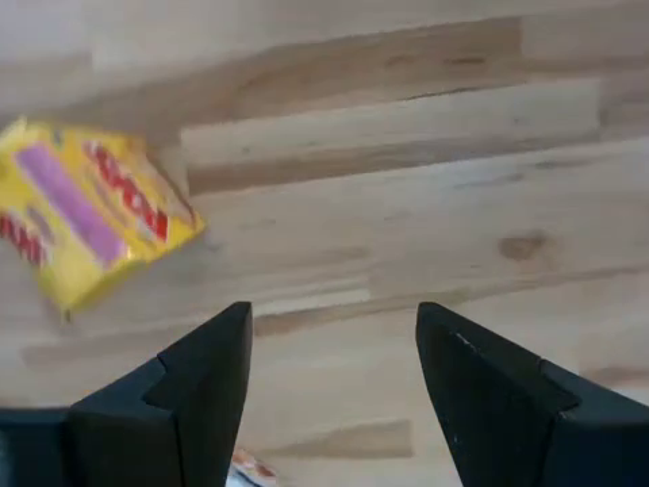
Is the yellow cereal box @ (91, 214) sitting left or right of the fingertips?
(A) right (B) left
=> B
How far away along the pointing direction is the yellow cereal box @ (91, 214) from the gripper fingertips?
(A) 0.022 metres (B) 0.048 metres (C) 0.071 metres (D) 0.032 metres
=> C
